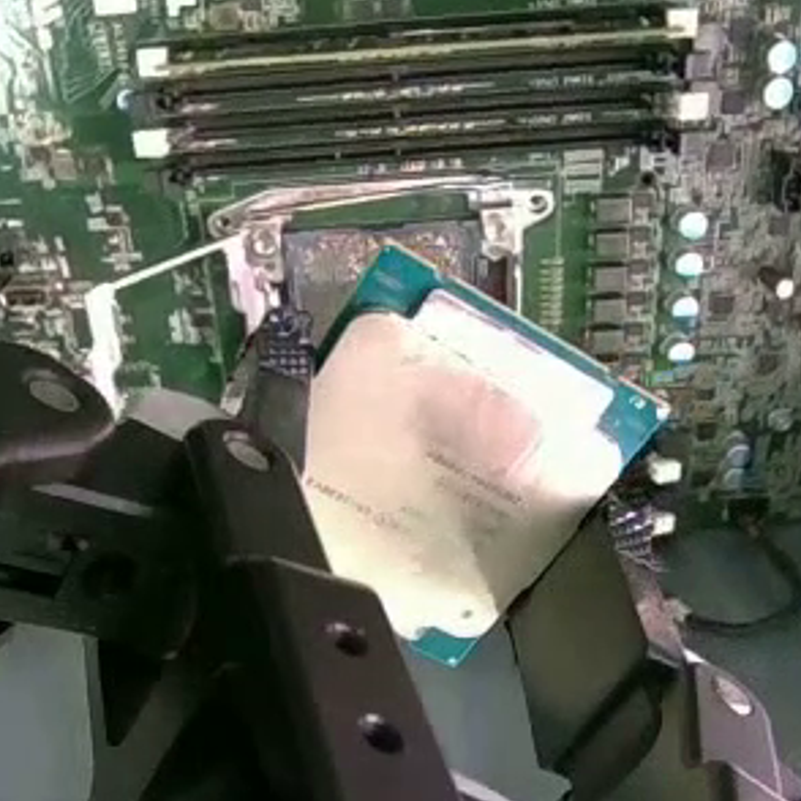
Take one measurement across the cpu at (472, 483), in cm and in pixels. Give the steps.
Real size ≈ 4.0 cm
Endpoints: (310, 384), (565, 541)
Size in the image = √((565 − 310)² + (541 − 384)²) = 299 px
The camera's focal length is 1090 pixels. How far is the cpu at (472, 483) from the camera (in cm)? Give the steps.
Depth = focal length × real size / size in the image = 1090 × 4.0 / 299 = 14.6 cm
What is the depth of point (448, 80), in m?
0.301
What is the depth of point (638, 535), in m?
0.148
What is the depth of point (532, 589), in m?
0.154
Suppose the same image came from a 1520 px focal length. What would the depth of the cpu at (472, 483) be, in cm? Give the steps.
Depth = focal length × real size / size in the image = 1520 × 4.0 / 299 = 20.3 cm
